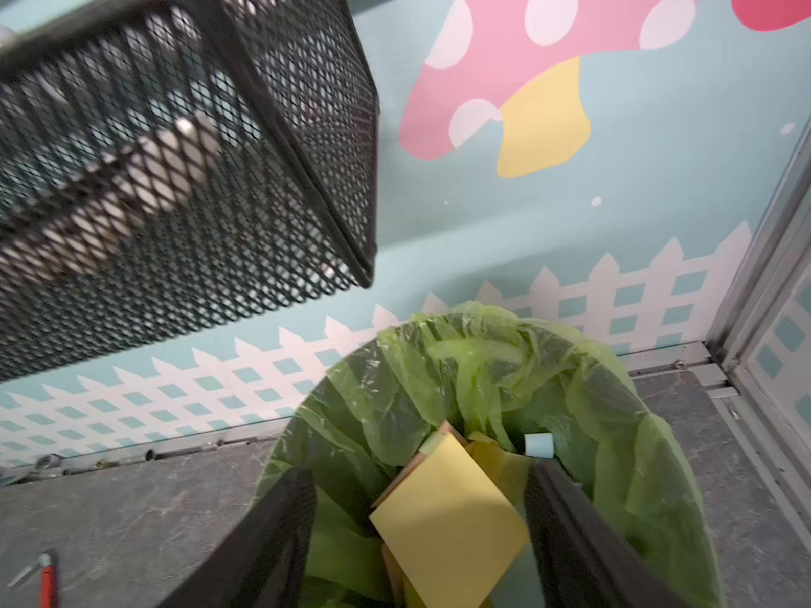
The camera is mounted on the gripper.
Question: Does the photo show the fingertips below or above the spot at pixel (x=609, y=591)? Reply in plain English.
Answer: In the photo, the fingertips are above the spot at pixel (x=609, y=591).

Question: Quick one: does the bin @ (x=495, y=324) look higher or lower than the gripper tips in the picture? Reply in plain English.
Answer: The bin @ (x=495, y=324) is higher in the picture.

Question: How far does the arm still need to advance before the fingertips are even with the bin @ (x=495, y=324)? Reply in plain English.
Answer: The bin @ (x=495, y=324) lies ahead of the gripper tips, along the gripper axis, by 0.11 m.

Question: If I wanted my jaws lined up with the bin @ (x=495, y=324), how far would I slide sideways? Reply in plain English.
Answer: Taken left-right from the claw, the bin @ (x=495, y=324) is located 0.04 m to the right.

